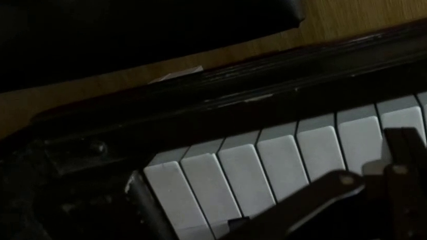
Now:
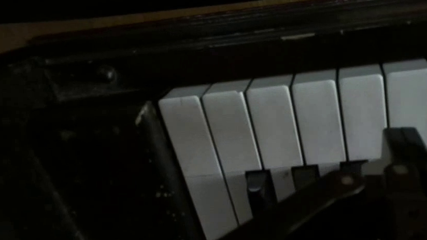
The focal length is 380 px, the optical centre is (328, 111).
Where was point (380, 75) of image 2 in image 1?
[331, 127]
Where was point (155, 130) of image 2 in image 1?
[144, 194]
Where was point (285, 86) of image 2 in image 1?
[251, 144]
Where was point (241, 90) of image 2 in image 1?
[213, 152]
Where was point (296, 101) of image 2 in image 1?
[263, 157]
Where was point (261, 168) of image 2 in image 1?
[241, 216]
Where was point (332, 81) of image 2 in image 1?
[291, 135]
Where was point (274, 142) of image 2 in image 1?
[249, 192]
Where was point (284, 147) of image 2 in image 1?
[258, 196]
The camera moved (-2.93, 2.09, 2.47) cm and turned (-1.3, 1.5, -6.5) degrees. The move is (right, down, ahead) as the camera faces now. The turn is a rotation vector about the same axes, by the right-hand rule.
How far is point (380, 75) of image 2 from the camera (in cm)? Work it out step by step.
Match in image 1: (331, 127)
Lens distortion: small
With the camera's turn undone = (331, 127) rotated by (1.3, -1.5, 6.5) degrees = (320, 118)
Shift in x = 320 − 380 = -60 px
Pixels from centre = 320 − 328 = -8 px
Depth = (focal length × move right − pixels from centre × move ahead) / shift = (380 × (-2.93) − (-8) × 2.47) / (-60) = (-1113.4 − (-19.76)) / (-60) = -1093.64 / (-60) = 18.2 cm
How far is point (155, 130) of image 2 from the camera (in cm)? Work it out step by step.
Match in image 1: (144, 194)
Lens distortion: small
With the camera's turn undone = (144, 194) rotated by (1.3, -1.5, 6.5) degrees = (125, 164)
Shift in y = 164 − 130 = 34 px
Pixels from centre = 164 − 111 = 53 px
Depth = (focal length × move down − pixels from centre × move ahead) / shift = (380 × 2.09 − 53 × 2.47) / 34 = (794.2 − 130.91) / 34 = 663.29 / 34 = 19.5 cm
